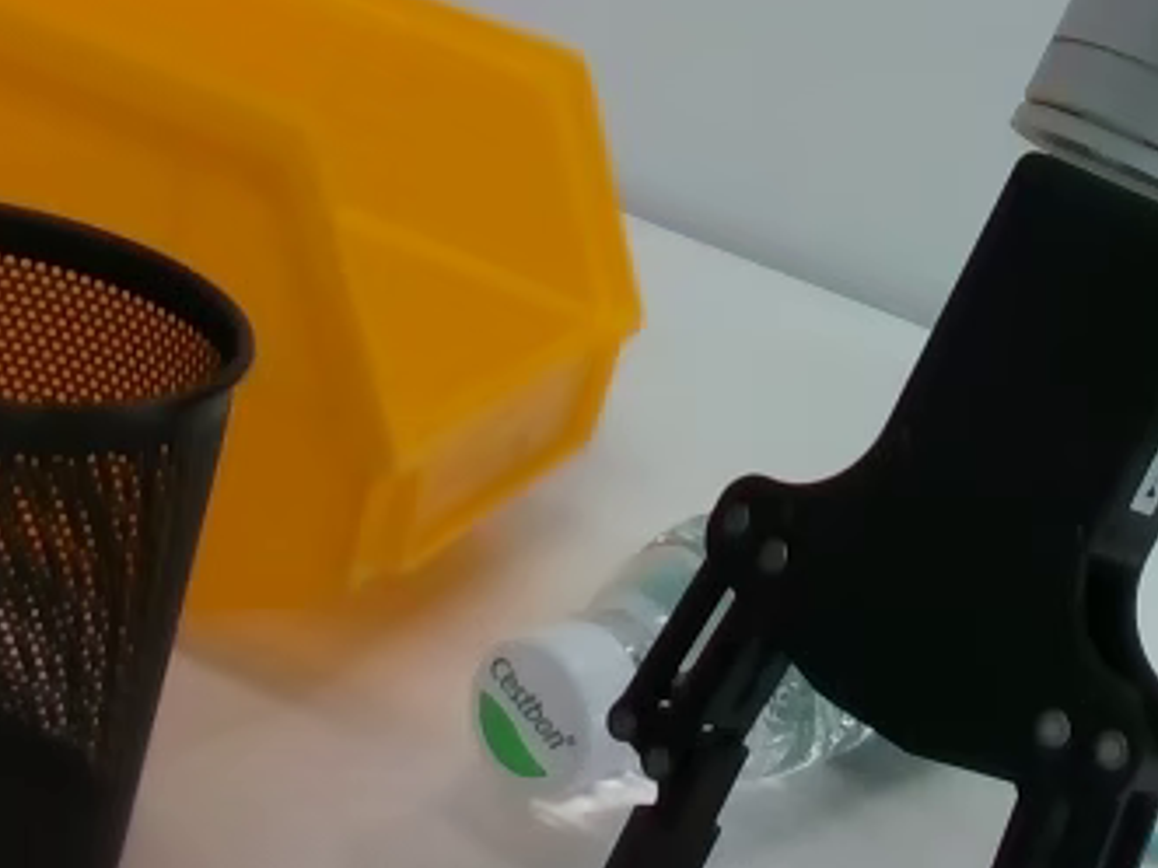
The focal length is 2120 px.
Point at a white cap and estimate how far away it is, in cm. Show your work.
Location: (551, 687)
Endpoints: (554, 628), (554, 799)
Size in pixels = 799 - 628 = 171 px
Real size ≈ 3.2 cm
Depth = focal length · real size / size in pixels = 2120 · 3.2 / 171 = 39.7 cm
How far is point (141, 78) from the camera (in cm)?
42.3
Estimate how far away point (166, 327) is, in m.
0.368
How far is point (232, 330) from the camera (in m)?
0.352
